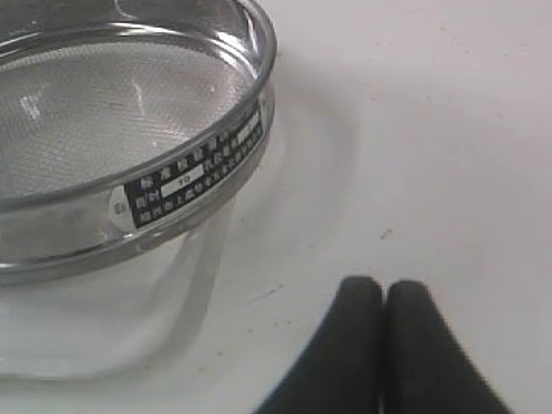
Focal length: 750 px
> Determine whether the sieve is positioned to the right of the gripper in the frame.
No.
> Distance the end effector must still advance to draw even with the sieve? Roughly is fine.
0.29 m.
